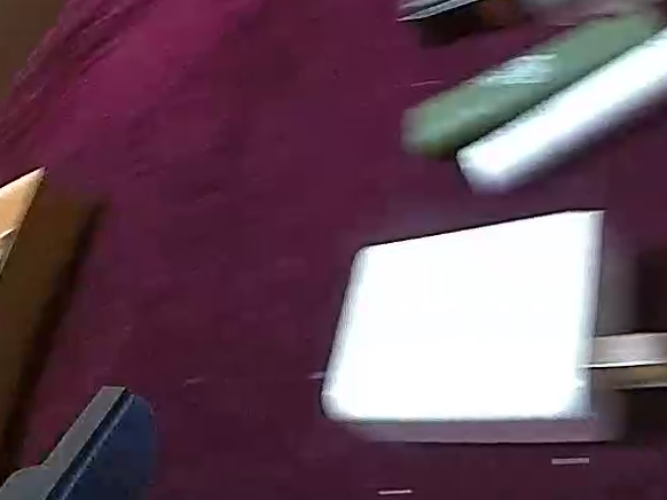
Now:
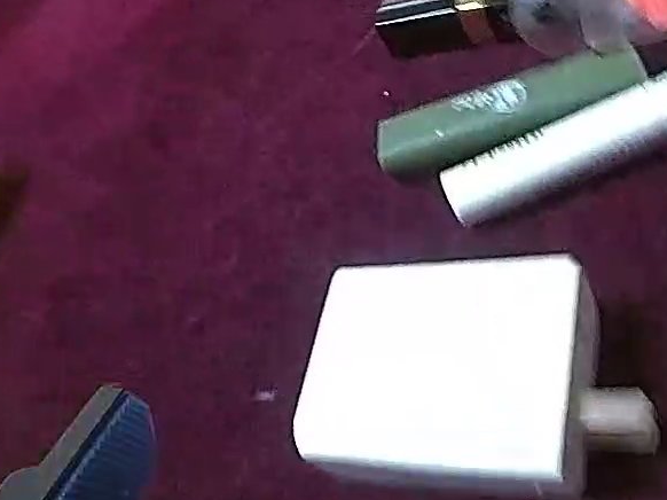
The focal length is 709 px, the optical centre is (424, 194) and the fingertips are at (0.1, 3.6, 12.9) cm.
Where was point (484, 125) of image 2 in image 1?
[506, 99]
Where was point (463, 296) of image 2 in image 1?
[481, 259]
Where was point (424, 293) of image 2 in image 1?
[445, 260]
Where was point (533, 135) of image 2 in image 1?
[549, 102]
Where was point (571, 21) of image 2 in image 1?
out of view
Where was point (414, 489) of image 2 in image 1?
[456, 442]
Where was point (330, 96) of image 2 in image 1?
[377, 93]
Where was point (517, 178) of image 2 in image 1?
[539, 144]
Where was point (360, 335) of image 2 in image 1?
[389, 307]
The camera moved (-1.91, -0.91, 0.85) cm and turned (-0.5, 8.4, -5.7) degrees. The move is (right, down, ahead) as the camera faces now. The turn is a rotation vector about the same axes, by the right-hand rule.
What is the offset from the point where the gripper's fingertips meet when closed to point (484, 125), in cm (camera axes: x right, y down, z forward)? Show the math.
Match in image 1: (506, 99)
Lens distortion: small
Without the rotation = (506, 99) rotated by (0.5, -8.4, 5.7) degrees = (411, 97)
Disparity in x = 411 - 484 = -73 px
Pixels from centre = 411 - 424 = -13 px
Depth = (focal length * move right - pixels from centre * move ahead) / disparity = (709 * (-1.91) - (-13) * 0.85) / (-73) = (-1354.19 - (-11.05)) / (-73) = -1343.14 / (-73) = 18.4 cm
Right of the camera = (x - centre x) * depth / focal length = (484 - 424) * 18.4 / 709 = 1.6 cm
Down from the camera = (y - centre y) * depth / focal length = (125 - 194) * 18.4 / 709 = -1.8 cm
From the fingertips = (right, down, depth) - fingertips = (1.6, -1.8, 18.4) - (0.1, 3.6, 12.9) = (1.5, -5.4, 5.5) cm
Would closing now pinch that exact spot? no
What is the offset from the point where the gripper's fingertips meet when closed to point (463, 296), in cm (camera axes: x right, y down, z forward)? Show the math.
Match in image 1: (481, 259)
Lens distortion: small
Without the rotation = (481, 259) rotated by (0.5, -8.4, 5.7) degrees = (371, 253)
Disparity in x = 371 - 463 = -92 px
Pixels from centre = 371 - 424 = -53 px
Depth = (focal length * move right - pixels from centre * move ahead) / disparity = (709 * (-1.91) - (-53) * 0.85) / (-92) = (-1354.19 - (-45.05)) / (-92) = -1309.14 / (-92) = 14.2 cm
Right of the camera = (x - centre x) * depth / focal length = (463 - 424) * 14.2 / 709 = 0.8 cm
Down from the camera = (y - centre y) * depth / focal length = (296 - 194) * 14.2 / 709 = 2.0 cm
From the fingertips = (right, down, depth) - fingertips = (0.8, 2.0, 14.2) - (0.1, 3.6, 12.9) = (0.7, -1.6, 1.3) cm
Would closing now pinch that exact spot? no
